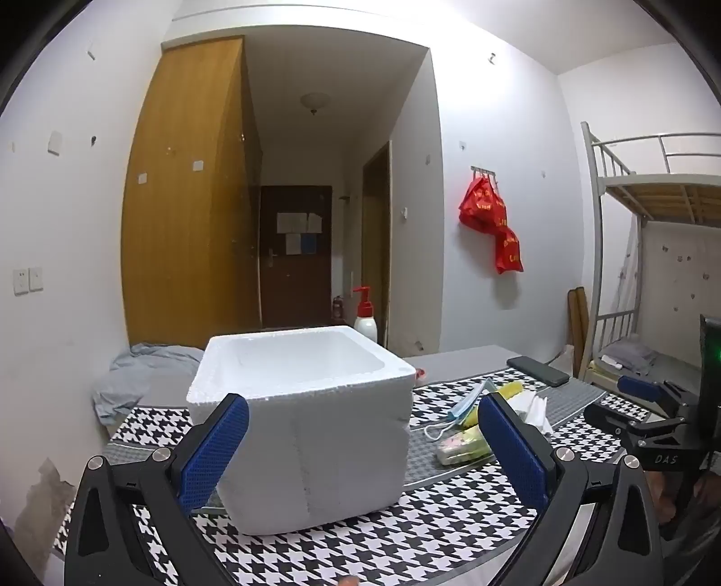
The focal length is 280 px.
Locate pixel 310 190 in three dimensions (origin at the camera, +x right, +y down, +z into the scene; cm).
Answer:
(-75.5, -178.6, 370.4)

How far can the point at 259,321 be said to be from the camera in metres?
3.67

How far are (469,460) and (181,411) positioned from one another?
47.4cm

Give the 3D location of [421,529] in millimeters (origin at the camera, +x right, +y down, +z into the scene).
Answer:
(58, 215, 211)

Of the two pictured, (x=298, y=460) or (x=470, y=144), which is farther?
(x=470, y=144)

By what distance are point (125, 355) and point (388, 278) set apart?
6.864 ft

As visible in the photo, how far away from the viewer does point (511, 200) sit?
157.5cm

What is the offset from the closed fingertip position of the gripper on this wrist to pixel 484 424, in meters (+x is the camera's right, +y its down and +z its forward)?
(0.051, 0.011, -0.029)

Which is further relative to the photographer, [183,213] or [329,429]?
[183,213]

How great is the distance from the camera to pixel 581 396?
0.42 metres

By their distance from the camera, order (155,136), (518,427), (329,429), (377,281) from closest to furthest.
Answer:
(518,427), (329,429), (155,136), (377,281)

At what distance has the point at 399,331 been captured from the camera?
2180mm

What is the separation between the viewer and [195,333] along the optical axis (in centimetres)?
132.1

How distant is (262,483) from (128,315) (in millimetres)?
1619

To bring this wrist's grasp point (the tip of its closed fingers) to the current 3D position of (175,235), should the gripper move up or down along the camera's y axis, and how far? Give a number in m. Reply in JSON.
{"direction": "up", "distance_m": 0.450}

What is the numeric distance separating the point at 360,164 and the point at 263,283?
2097mm

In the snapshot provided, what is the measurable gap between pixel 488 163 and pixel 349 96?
5.043ft

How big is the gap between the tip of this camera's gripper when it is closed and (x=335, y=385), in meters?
0.07

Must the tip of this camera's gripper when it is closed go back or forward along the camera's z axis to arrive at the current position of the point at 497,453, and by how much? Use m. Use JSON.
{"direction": "back", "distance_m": 0.044}

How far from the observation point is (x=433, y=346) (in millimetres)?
1684

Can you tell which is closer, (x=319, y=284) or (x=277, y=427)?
(x=277, y=427)

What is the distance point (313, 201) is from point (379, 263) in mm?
1597

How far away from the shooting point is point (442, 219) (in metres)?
1.49

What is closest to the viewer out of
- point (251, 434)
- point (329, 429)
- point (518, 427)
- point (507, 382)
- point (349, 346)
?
point (518, 427)

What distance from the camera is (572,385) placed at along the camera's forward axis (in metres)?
0.48

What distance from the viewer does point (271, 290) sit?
12.563 ft

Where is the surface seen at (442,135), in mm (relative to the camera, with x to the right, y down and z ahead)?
(477, -1065, 1369)
